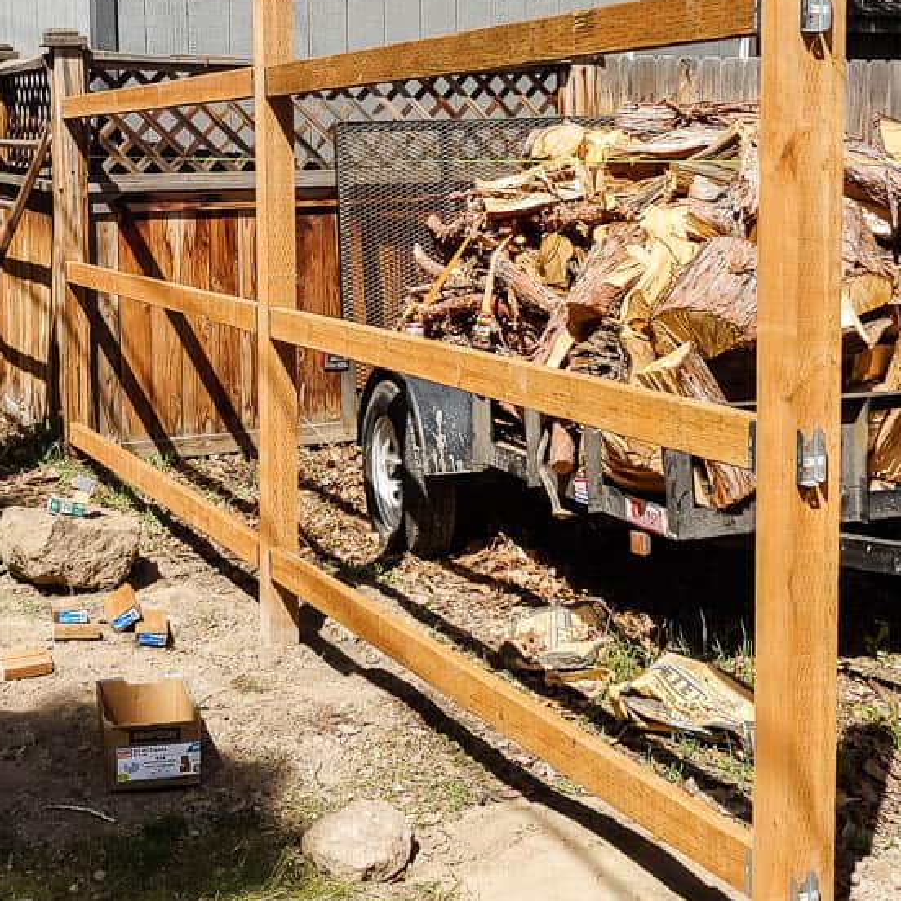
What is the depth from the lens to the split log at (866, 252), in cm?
477.0
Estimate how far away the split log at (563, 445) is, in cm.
479.3
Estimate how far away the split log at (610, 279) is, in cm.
501.2
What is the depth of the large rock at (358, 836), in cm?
348.4
